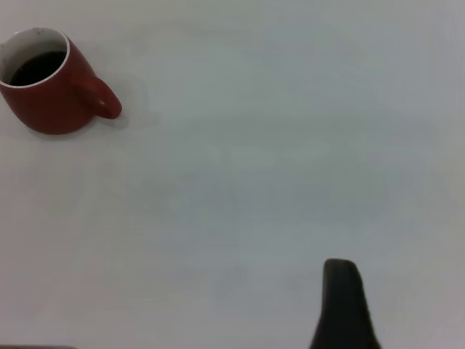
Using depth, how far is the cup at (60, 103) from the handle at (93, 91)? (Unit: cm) ~3.7 centimetres
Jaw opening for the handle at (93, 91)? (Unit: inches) It measures about 1.0 inches.
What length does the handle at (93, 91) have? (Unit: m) About 0.061 metres, I think.
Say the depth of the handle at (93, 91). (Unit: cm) The handle at (93, 91) sits about 52.2 centimetres away.
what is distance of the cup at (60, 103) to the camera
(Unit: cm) Maybe 52.5 centimetres.
